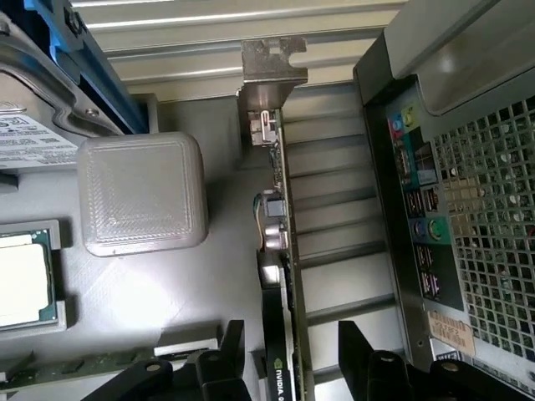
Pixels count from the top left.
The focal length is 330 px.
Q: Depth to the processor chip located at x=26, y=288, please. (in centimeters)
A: ~18.4 centimeters
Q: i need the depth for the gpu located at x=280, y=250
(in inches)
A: ~5.8 inches
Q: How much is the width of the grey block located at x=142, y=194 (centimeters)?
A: ~2.9 centimeters
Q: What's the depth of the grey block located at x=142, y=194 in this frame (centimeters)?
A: ~7.8 centimeters
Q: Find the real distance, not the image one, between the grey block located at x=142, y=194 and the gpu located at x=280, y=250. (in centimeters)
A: ~8.1 centimeters
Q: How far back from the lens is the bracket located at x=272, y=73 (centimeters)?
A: ~9.5 centimeters
